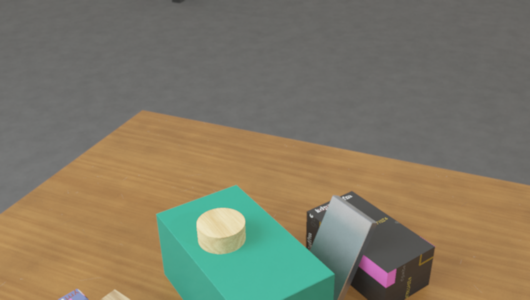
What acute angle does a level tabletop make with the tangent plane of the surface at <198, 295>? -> 90°
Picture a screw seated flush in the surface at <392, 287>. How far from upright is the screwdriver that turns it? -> 90°
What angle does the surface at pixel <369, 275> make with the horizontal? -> 90°
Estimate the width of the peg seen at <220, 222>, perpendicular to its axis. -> 0.04 m
